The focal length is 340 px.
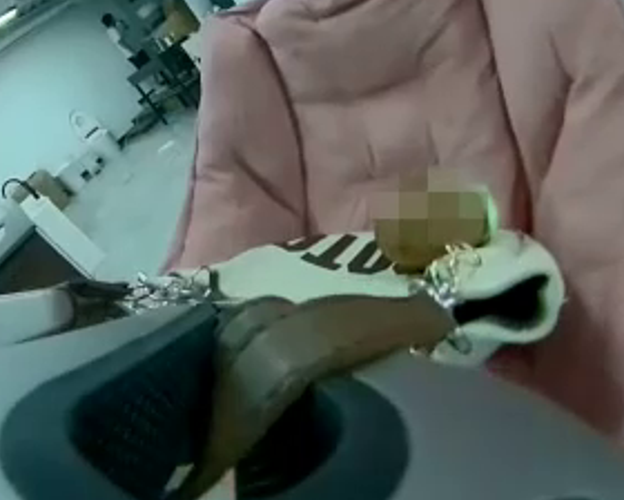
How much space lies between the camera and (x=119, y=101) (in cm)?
370.3

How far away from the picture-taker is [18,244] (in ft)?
1.764

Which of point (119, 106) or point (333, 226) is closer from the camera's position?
point (333, 226)

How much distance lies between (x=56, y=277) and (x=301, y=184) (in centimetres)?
56.3

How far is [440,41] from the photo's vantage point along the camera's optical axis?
0.411m

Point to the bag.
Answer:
(386, 266)

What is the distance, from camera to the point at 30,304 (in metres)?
0.137

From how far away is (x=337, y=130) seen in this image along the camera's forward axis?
541 millimetres

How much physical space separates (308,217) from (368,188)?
11.4 centimetres

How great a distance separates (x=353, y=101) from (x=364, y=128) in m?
0.047

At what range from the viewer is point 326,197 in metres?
0.577

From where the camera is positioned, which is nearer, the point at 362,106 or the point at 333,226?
the point at 362,106

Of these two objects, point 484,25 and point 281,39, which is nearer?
point 484,25

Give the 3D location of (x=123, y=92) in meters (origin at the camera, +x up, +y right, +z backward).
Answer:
(2.052, -2.509, -3.697)

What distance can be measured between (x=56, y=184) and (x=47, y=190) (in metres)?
0.151

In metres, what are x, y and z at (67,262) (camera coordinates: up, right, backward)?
(-0.057, -0.523, -0.629)

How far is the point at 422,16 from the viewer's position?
1.305 ft

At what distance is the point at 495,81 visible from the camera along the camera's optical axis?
15.66 inches
